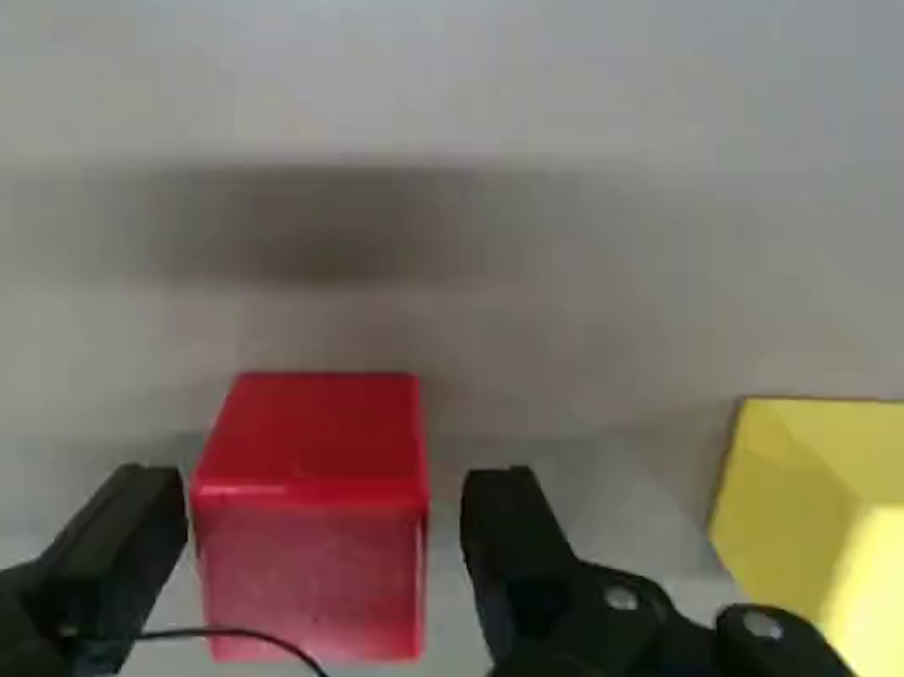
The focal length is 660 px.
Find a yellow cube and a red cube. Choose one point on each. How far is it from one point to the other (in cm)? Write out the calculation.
Yellow cube: pixel (810, 512), depth: about 14.8 cm
Red cube: pixel (310, 483), depth: about 12.9 cm
Difference across the image: about 11.3 cm
Depth difference = 14.8 - 12.9 = 1.9 cm
Straight-line distance = sqrt(difference across the image^2 + depth difference^2) = sqrt(11.3^2 + 1.9^2) = 11.5 cm
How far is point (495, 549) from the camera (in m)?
0.108
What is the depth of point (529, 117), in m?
0.153
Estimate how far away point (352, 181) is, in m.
0.157
